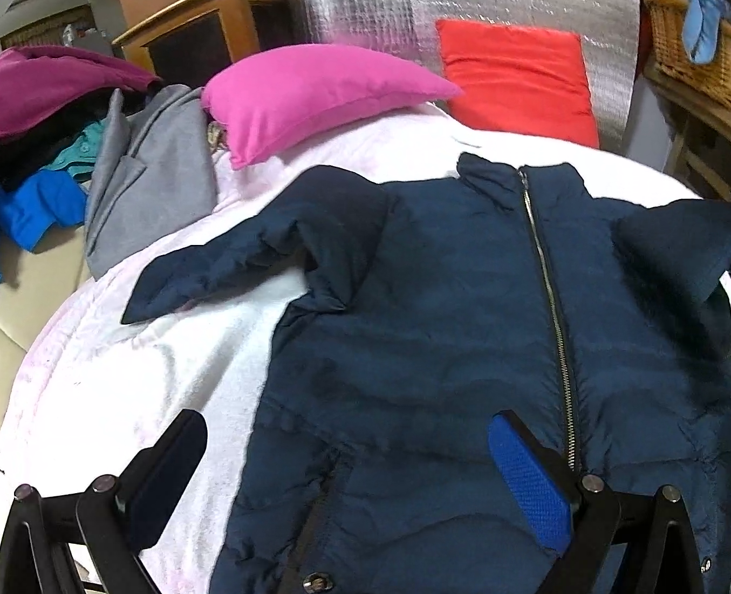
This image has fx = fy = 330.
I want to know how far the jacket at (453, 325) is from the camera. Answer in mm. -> Around 265mm.
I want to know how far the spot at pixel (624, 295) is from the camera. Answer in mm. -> Around 255mm.
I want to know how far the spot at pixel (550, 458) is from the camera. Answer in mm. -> Around 74mm.
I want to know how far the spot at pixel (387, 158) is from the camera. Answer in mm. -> Around 508mm.
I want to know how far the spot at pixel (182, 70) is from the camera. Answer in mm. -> Around 659mm.
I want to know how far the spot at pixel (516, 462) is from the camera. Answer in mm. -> Around 84mm.
